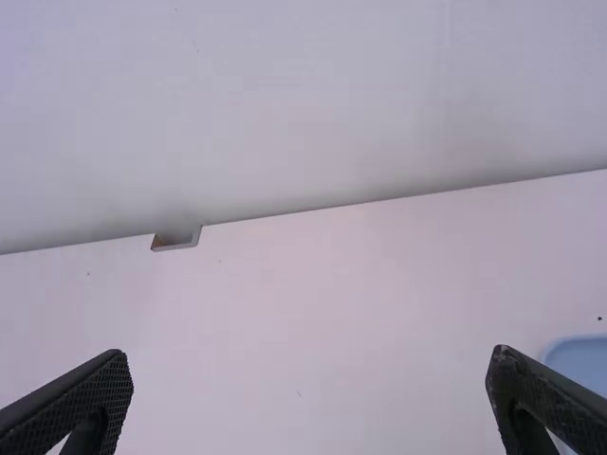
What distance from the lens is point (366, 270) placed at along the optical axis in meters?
0.371

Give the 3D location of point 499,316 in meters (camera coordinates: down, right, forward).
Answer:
(0.071, 0.165, 0.312)

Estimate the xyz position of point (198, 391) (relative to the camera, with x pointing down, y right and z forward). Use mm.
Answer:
(143, -95, 331)

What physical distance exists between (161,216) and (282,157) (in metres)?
0.189

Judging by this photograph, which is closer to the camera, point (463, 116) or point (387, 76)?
point (387, 76)

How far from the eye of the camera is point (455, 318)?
0.320 metres

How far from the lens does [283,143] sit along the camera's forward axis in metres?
0.391

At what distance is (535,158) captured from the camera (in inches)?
15.60

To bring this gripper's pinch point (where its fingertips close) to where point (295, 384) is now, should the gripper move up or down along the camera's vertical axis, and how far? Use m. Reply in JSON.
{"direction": "down", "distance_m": 0.095}

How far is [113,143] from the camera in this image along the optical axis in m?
0.396

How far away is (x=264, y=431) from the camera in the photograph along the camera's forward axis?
0.976 ft

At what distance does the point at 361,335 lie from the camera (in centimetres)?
33.0

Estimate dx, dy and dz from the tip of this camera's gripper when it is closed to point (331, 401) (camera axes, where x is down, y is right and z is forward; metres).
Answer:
(0.103, 0.021, 0.206)

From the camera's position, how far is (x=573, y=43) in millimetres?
306

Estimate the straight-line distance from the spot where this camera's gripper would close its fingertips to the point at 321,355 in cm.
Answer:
24.3

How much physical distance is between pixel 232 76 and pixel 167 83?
6.3 cm

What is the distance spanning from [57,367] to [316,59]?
1.305 feet

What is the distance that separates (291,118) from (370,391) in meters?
0.259

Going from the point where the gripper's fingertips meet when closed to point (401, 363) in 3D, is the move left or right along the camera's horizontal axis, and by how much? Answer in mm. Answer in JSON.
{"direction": "right", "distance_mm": 80}

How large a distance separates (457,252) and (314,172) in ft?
0.569

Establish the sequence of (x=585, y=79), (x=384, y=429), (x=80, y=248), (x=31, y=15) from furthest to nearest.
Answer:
(x=80, y=248) > (x=585, y=79) > (x=31, y=15) > (x=384, y=429)

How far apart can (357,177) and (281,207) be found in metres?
0.102

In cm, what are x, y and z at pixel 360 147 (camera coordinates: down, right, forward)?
(-8.9, 5.9, 39.3)

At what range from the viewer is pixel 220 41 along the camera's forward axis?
31.2 centimetres

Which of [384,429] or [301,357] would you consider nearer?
[384,429]

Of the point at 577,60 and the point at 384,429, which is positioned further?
the point at 577,60

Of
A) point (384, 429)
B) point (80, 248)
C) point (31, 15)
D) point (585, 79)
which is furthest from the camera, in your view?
point (80, 248)
